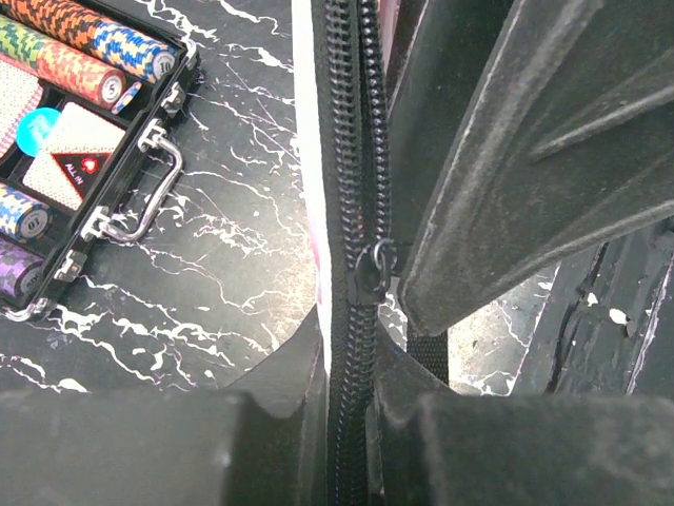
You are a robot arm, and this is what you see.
Which would survive longer if the image were gradually cropped from the left: the shiny metal handle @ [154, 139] or the zip slider?
the zip slider
If my eyes are on the shiny metal handle and I'm where the camera is, should I glance left or right to spot the zip slider?
right
Suppose a person claims the shiny metal handle is farther from the lens than the zip slider. Is that person wrong or right?
right
